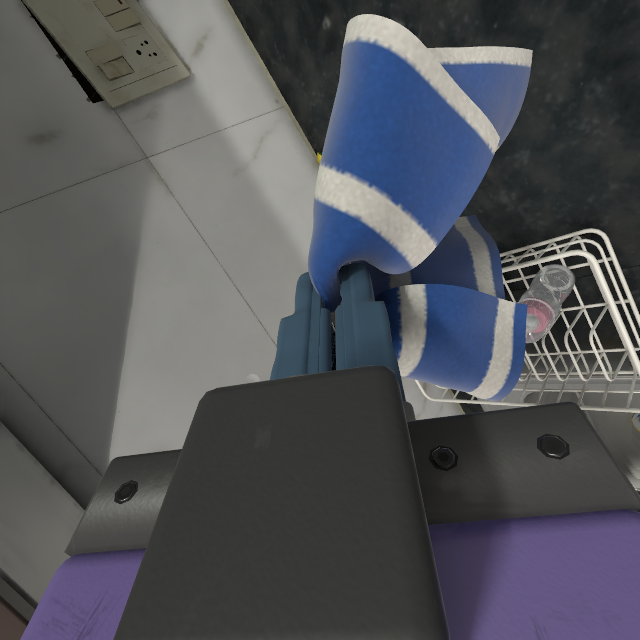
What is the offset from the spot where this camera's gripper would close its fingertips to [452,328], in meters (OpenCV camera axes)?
(0.051, 0.014, 0.008)

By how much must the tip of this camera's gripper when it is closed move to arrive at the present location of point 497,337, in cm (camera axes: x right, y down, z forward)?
(7.6, 1.8, 1.9)

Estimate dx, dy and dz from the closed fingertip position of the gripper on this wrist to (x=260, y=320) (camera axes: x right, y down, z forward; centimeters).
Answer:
(-10.7, 1.1, 47.2)

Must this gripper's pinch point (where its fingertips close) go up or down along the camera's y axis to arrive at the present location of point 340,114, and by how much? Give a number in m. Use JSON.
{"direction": "up", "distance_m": 0.060}

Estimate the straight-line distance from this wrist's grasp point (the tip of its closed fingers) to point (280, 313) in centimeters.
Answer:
50.1

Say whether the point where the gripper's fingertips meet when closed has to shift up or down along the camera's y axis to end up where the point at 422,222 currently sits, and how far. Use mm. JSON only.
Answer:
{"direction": "up", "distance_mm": 25}

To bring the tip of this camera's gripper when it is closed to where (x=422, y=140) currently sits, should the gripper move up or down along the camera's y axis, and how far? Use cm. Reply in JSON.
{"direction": "up", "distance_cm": 5.0}

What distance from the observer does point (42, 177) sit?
1.587 feet

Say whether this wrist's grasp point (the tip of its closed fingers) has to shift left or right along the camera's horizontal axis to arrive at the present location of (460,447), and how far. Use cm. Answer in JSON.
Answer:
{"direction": "right", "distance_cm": 1.7}

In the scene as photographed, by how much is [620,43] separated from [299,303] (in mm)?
498

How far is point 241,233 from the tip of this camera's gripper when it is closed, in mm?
512

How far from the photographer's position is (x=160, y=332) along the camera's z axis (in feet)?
1.768

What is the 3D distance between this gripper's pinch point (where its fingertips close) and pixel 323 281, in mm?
27

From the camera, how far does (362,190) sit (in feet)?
0.407

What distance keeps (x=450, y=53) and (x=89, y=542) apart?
22.2 centimetres

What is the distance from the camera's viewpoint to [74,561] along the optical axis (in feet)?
0.211

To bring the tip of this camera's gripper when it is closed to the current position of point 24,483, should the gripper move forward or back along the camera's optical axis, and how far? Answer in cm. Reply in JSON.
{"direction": "forward", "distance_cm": 17.3}

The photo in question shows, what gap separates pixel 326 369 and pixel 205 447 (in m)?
0.057

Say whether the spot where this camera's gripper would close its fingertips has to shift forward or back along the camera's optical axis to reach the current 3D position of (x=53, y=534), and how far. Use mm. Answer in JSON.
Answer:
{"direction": "forward", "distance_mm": 138}

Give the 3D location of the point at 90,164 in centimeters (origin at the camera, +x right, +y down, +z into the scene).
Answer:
(-31.6, -21.4, 51.7)
